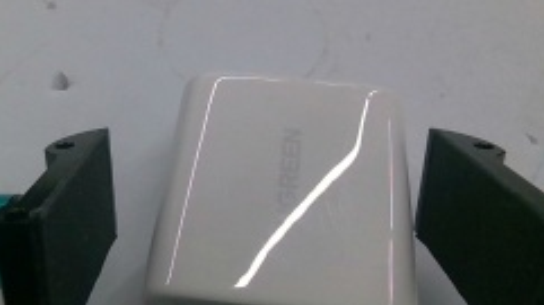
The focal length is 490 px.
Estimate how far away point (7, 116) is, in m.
0.132
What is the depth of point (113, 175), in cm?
12.2
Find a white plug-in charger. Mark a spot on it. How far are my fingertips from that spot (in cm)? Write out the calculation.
Where the fingertips would meet: at (265, 190), depth ≈ 11.4 cm
White plug-in charger: at (285, 211), depth ≈ 7.8 cm
Ahead = object depth - fingertip depth = 7.8 - 11.4 = -3.6 cm
Right of the fingertips ≈ 0.0 cm
Down from the fingertips ≈ 0.1 cm
Distance = √(ahead² + right² + down²) = √((-3.6)² + 0.0² + 0.1²) = 3.6 cm
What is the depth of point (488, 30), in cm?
14.6
